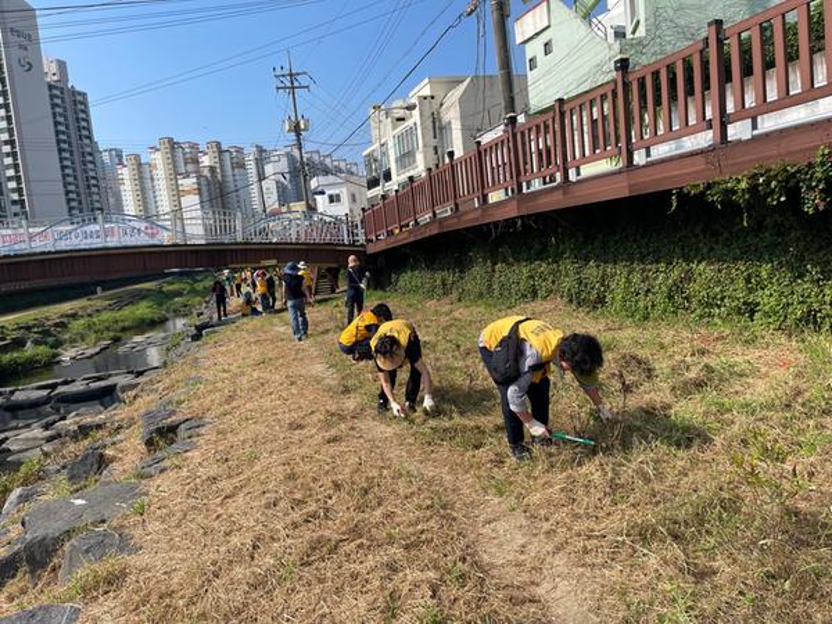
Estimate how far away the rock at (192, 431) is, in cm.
707.0
